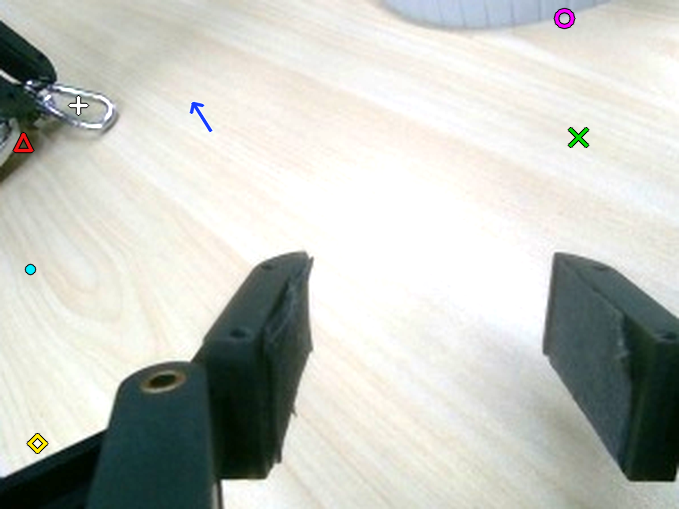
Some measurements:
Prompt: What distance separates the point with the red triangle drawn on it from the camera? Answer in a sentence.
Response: The estimated depth of the point with the red triangle drawn on it from the camera is 11.7 in.

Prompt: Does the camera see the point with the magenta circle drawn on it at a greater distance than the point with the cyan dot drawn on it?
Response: No

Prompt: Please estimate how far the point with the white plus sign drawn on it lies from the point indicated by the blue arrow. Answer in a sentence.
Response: Measured in 3D, the distance from the point with the white plus sign drawn on it to the point indicated by the blue arrow is 3.5 in.

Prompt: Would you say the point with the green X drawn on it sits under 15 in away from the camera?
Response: Yes

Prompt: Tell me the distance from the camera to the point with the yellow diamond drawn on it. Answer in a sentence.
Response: The estimated depth of the point with the yellow diamond drawn on it from the camera is 7.3 in.

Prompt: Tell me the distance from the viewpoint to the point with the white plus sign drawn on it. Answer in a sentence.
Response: The range from the camera to the point with the white plus sign drawn on it is 11.6 in.

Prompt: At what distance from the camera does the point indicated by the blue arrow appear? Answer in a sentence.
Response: The depth at the point indicated by the blue arrow is 9.9 in.

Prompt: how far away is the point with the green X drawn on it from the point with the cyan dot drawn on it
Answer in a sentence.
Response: The distance separating the point with the cyan dot drawn on it and the point with the green X drawn on it is roughly 9.4 in.

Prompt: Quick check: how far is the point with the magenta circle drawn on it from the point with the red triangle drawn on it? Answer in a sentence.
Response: The point with the magenta circle drawn on it and the point with the red triangle drawn on it sit about 11.5 in from each other.

